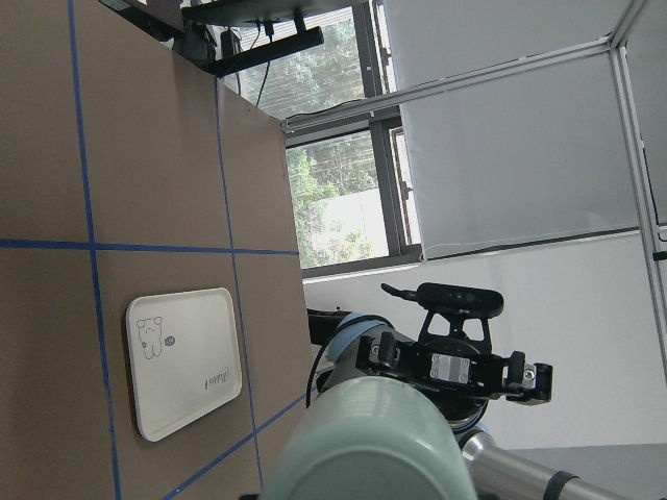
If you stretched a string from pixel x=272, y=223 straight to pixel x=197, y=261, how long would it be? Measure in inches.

15.0 inches

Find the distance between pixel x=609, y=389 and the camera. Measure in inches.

86.5 inches

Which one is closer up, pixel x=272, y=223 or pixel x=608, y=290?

pixel x=272, y=223

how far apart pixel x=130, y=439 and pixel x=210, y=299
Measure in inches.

12.2 inches

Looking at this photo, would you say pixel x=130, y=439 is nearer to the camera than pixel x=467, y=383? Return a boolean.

false

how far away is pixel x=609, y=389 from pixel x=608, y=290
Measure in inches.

17.8 inches

